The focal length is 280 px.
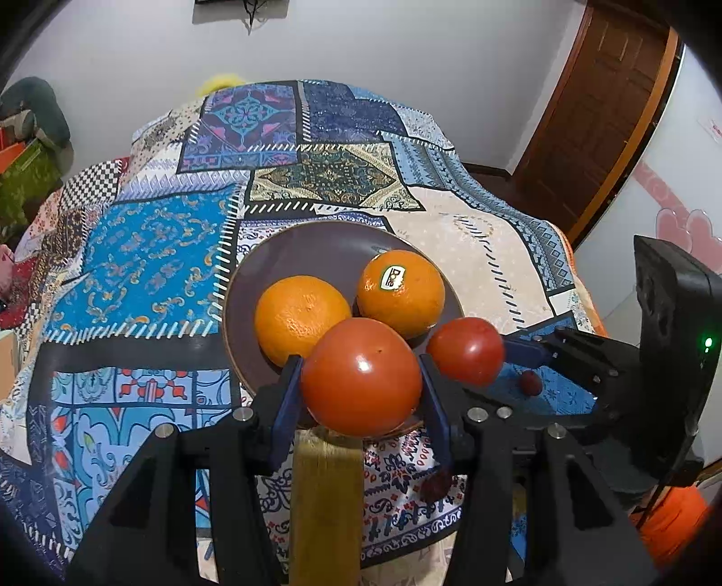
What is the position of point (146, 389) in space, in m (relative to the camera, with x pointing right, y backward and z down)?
(-0.152, -0.143, 0.070)

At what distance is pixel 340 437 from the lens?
0.406ft

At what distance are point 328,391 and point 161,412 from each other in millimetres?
139

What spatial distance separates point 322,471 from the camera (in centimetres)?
11.2

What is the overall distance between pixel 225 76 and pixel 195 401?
53.40 inches

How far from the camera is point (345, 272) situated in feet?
0.810

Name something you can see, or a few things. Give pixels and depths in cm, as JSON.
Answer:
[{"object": "round dark-brown plate", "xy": [307, 253], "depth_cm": 24.4}, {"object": "stickered orange", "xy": [402, 293], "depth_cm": 18.6}, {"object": "patchwork quilt", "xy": [149, 271], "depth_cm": 20.4}]

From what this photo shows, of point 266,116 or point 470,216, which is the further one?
point 266,116

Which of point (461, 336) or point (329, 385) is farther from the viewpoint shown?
point (461, 336)

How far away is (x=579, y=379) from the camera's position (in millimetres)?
129

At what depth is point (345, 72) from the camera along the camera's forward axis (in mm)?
1061

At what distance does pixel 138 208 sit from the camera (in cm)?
29.3

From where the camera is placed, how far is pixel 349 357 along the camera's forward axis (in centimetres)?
9.3

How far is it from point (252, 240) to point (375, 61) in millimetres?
1381

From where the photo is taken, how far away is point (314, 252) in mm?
248

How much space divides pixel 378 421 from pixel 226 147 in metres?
0.464

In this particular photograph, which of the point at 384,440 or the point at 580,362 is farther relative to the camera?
the point at 384,440

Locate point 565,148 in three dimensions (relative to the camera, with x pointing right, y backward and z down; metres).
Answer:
(1.451, -1.388, -1.021)
